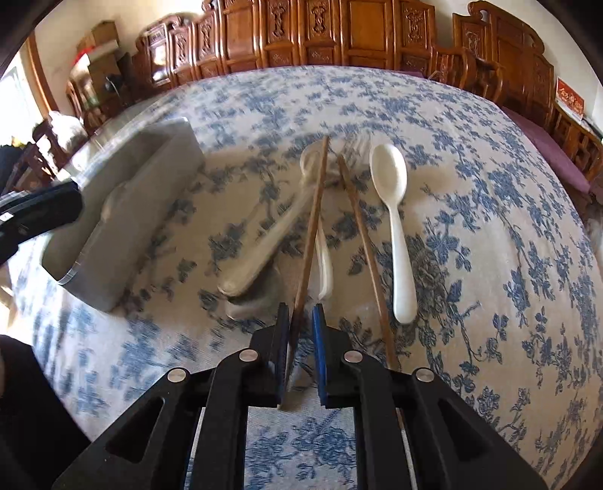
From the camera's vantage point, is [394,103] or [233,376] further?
[394,103]

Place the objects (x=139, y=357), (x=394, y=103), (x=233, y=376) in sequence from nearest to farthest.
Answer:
1. (x=233, y=376)
2. (x=139, y=357)
3. (x=394, y=103)

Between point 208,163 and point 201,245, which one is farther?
point 208,163

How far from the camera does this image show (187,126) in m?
0.191

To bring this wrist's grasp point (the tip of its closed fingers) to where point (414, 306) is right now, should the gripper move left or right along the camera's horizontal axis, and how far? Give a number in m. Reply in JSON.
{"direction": "right", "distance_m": 0.064}

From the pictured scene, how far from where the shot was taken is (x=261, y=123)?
0.277 metres

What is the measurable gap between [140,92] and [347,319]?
215.4 cm

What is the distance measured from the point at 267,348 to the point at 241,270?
2.60 inches

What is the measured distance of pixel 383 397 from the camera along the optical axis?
0.185 feet

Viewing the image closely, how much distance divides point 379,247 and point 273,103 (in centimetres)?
30.7

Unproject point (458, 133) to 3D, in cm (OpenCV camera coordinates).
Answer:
(22.6, -17.3, 24.0)

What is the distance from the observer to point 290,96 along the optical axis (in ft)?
1.088

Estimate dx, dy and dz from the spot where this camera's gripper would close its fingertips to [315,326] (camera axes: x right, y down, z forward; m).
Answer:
(0.006, -0.004, -0.028)

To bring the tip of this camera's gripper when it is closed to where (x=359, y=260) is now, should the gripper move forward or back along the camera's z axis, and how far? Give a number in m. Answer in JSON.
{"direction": "forward", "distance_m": 0.019}

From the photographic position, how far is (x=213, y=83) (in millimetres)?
494

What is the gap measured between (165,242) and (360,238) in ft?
0.518

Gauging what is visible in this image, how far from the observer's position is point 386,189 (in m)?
0.175

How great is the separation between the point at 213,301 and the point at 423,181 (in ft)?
0.660

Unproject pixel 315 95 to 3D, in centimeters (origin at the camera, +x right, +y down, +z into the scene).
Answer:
(2.5, -27.0, 32.7)

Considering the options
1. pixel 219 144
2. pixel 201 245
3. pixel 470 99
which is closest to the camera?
pixel 201 245

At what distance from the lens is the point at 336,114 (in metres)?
0.273

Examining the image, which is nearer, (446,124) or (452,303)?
(452,303)

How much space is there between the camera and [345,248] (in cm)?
15.4

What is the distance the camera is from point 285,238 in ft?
0.535

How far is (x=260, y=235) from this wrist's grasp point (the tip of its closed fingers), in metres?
0.070

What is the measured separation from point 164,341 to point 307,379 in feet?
0.316

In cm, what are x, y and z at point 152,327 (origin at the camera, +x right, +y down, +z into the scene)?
(-10.4, 5.1, 13.4)
